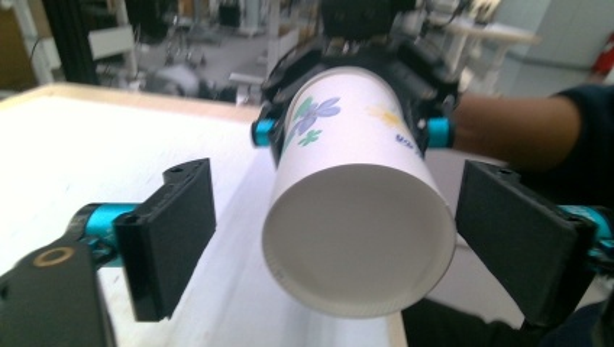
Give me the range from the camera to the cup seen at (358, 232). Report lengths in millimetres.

Somewhere near 78 millimetres.

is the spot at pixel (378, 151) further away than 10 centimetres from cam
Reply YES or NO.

NO

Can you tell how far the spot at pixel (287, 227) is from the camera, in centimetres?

7.7 centimetres from the camera.

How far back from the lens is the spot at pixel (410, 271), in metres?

Somewhere near 0.082 metres.

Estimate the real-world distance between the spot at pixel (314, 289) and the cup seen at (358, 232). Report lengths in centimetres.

~2.1 centimetres

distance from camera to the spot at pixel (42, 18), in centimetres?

I'd say 181.6 centimetres.

